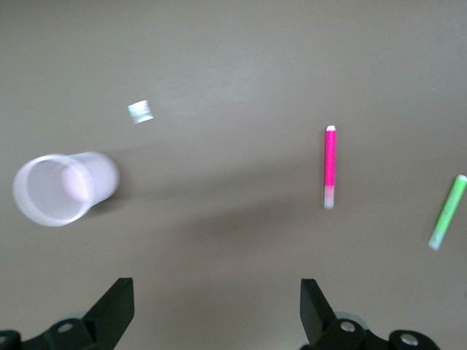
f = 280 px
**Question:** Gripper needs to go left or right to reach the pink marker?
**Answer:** right

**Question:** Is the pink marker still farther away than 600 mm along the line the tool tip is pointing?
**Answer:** no

